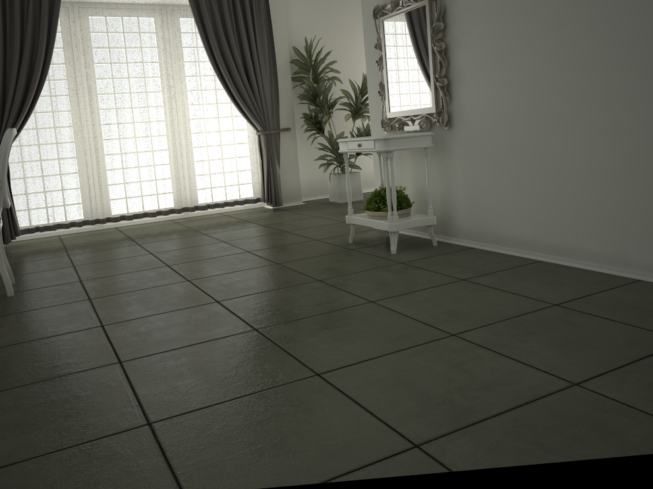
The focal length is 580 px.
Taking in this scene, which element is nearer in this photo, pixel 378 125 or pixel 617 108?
pixel 617 108

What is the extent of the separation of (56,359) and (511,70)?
2.88m

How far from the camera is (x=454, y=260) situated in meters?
3.64

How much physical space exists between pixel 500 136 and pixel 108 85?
4.31 metres

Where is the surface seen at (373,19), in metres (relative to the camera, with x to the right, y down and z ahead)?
(0.38, -1.84, 4.60)

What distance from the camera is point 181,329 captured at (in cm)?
275

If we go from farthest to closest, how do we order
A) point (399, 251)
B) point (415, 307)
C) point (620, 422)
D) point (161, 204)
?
point (161, 204), point (399, 251), point (415, 307), point (620, 422)

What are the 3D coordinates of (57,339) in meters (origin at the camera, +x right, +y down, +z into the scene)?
(-1.25, 0.44, 2.76)

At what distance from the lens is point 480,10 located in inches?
140

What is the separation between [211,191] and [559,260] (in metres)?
4.33

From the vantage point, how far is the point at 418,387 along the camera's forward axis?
1948mm

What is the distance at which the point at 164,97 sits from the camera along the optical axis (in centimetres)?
638

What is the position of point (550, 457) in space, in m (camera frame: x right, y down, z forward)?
(0.56, 0.53, 1.51)

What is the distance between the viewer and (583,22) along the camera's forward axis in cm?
294

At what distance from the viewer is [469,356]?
2.17 meters

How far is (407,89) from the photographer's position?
4.26 metres

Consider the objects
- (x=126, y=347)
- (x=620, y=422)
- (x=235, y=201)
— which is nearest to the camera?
(x=620, y=422)

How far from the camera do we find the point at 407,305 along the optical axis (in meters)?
2.83

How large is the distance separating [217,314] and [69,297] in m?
1.16

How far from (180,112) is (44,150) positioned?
4.81 ft

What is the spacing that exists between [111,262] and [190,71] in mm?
2824

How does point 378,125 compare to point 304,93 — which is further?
point 304,93

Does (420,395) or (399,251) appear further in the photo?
(399,251)
